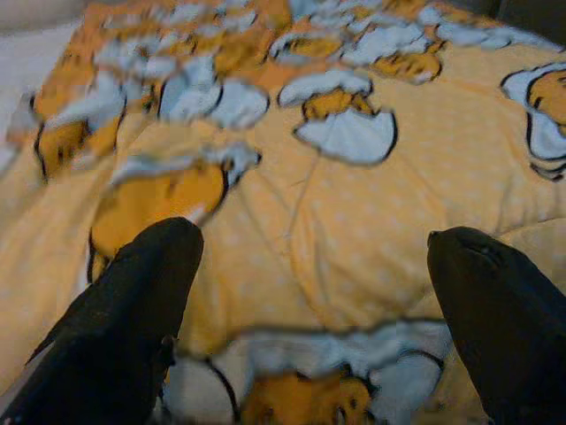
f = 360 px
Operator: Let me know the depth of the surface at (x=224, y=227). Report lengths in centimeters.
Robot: 31.2 cm
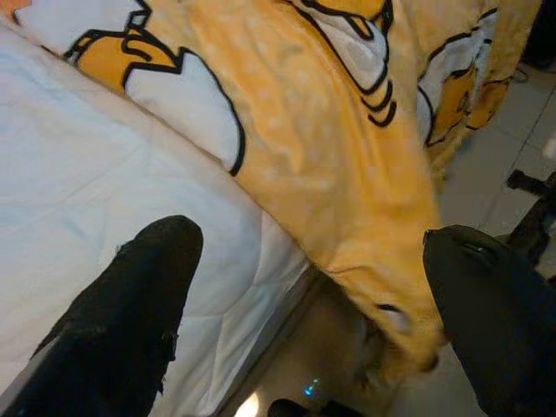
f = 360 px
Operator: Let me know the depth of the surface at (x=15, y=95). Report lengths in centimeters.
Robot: 31.4 cm
